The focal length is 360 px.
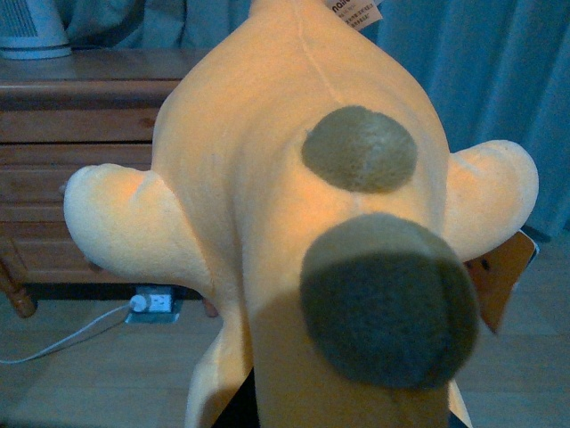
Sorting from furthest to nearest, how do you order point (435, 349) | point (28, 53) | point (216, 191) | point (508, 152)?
point (28, 53)
point (508, 152)
point (216, 191)
point (435, 349)

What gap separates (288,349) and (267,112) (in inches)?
2.11

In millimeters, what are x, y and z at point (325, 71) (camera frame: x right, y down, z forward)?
(11, -40, 97)

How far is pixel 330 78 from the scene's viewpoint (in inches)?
3.65

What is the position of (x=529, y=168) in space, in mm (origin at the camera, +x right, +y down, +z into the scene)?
(95, -20, 137)

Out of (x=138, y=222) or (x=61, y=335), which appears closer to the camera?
(x=138, y=222)

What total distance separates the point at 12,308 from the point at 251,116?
102.6cm

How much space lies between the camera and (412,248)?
59 millimetres

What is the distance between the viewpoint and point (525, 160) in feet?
0.457

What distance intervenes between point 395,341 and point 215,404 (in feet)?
0.240

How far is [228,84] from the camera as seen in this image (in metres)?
0.105

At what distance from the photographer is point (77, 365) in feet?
2.357

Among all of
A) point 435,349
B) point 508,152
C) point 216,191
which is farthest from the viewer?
point 508,152

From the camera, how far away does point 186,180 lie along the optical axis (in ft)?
0.344

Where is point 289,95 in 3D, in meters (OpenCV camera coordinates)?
(0.001, -0.030, 0.087)

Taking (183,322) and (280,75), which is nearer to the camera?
(280,75)

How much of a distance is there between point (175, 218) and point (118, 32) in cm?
91.0

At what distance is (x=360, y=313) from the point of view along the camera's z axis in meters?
0.055

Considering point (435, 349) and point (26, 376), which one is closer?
point (435, 349)

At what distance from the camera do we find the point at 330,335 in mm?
56

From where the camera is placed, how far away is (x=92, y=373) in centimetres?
70.1

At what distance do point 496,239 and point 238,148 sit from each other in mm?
104

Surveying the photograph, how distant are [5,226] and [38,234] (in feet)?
0.204
